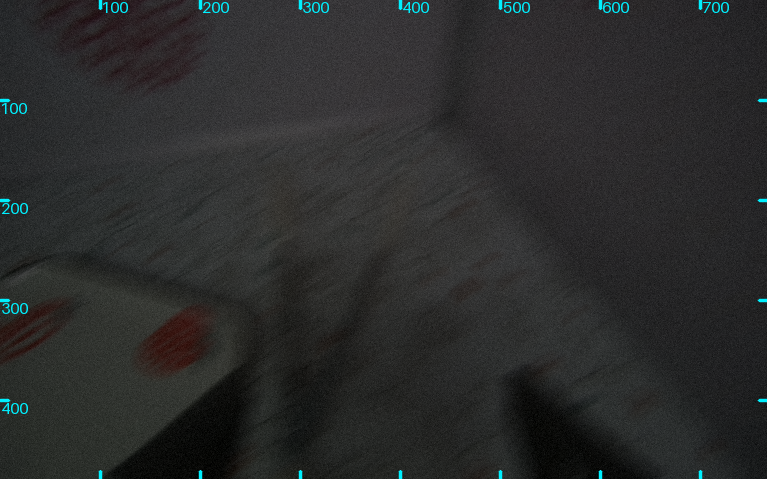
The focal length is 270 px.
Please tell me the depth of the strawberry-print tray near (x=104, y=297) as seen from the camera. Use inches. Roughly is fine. 10
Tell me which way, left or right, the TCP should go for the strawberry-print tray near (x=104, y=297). left
